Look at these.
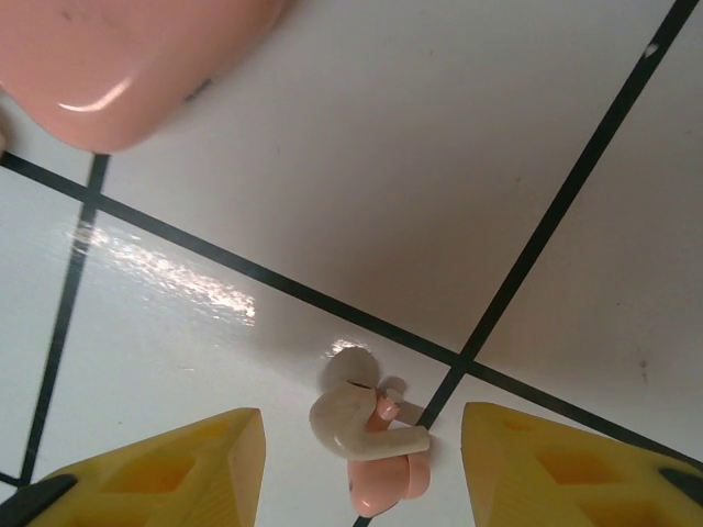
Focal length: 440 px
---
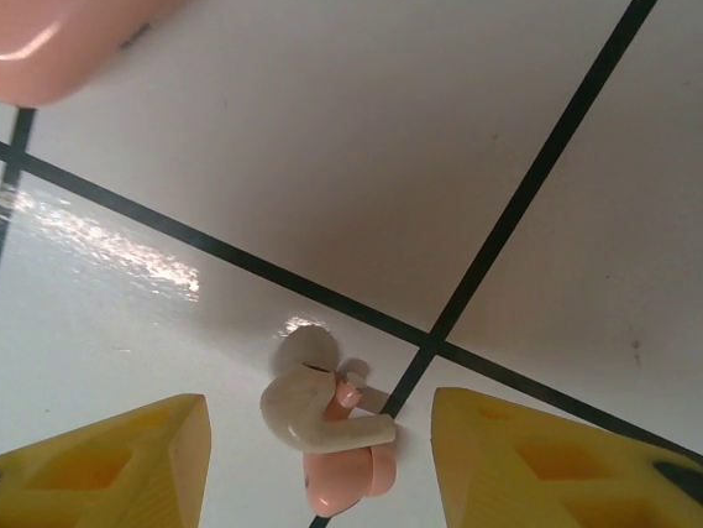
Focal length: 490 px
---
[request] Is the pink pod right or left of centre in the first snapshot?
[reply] left
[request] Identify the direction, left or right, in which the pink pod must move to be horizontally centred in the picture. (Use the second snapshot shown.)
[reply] right
